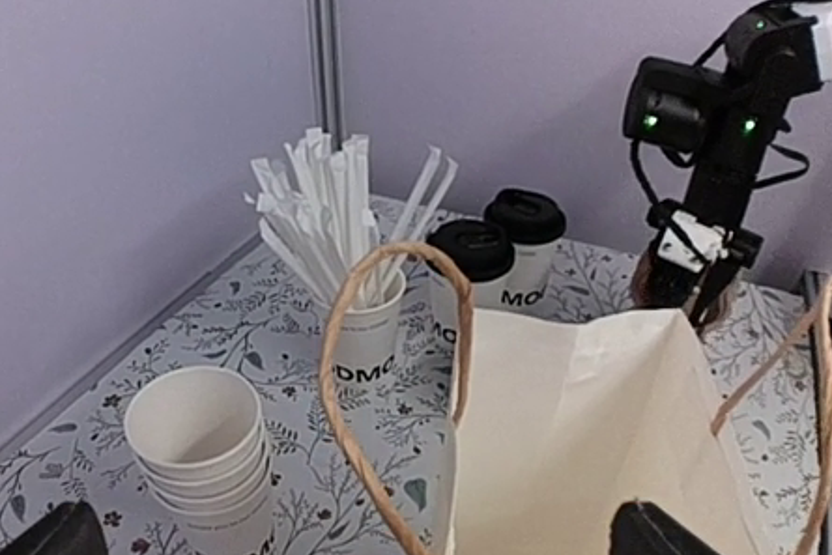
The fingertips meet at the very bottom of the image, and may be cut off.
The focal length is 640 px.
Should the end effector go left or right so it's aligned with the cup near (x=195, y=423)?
left
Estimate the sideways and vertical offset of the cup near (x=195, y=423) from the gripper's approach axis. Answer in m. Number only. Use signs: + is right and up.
(-0.112, -0.219)
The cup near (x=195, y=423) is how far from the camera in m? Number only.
0.420
